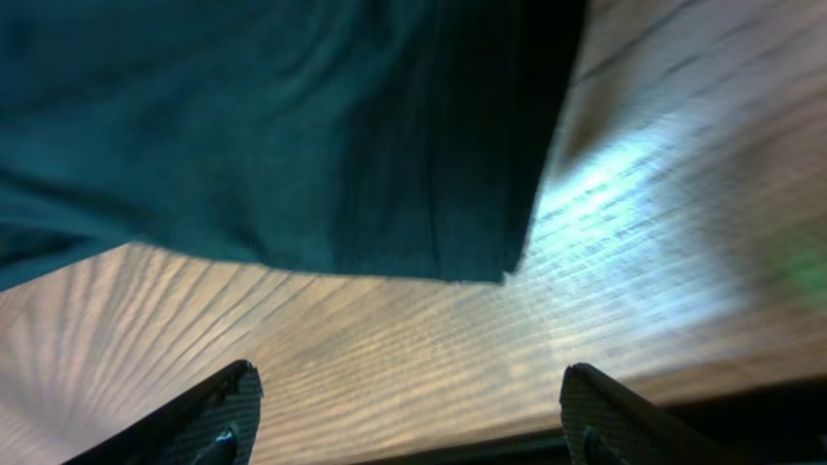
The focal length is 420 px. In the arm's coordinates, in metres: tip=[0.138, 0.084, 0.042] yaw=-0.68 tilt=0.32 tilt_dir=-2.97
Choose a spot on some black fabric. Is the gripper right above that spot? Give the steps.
Black fabric: pixel (305, 136)
Where the gripper would land: (444, 243)
Error right in the picture ≈ -0.044 m
Error up in the picture ≈ 0.031 m
Picture right, in the arm's axes = (cos(yaw), sin(yaw)) = (cos(-0.68), sin(-0.68)) = (0.778, -0.629)
Picture up, in the arm's axes = (-sin(yaw), cos(yaw)) = (0.629, 0.778)
Move = error right × picture right + error up × picture up = -0.044 × (0.778, -0.629) + 0.031 × (0.629, 0.778) = (-0.015, 0.052) m
New position = tip + move = (0.138, 0.084) + (-0.015, 0.052) = (0.123, 0.136) m
Distance to move = √((-0.015)² + 0.052²) = 0.054 m
Lined up (within 0.02 m)? 0.054 ≥ 0.02, so no
